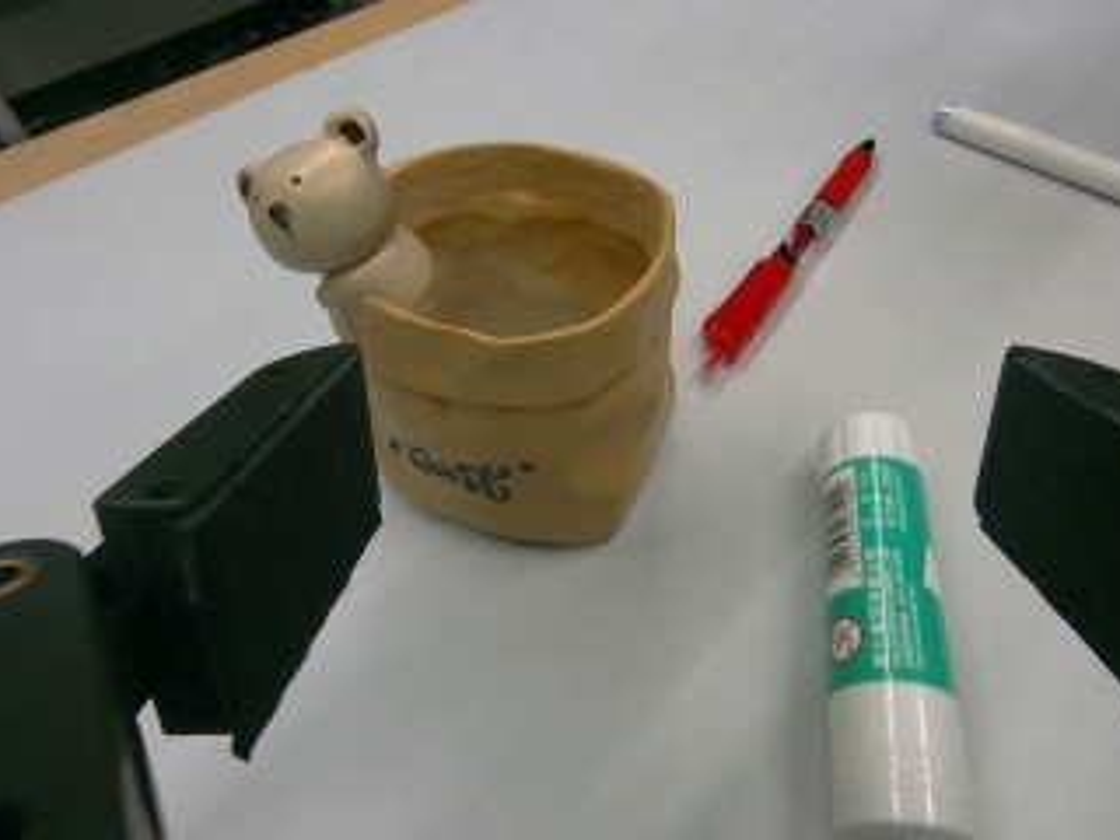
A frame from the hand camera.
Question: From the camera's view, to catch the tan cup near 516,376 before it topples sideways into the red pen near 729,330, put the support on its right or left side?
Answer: right

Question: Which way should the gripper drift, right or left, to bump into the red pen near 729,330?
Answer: right

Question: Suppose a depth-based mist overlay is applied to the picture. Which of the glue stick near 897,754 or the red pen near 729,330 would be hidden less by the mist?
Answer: the glue stick

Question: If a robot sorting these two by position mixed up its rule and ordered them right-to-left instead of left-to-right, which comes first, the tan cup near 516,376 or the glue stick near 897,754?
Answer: the glue stick

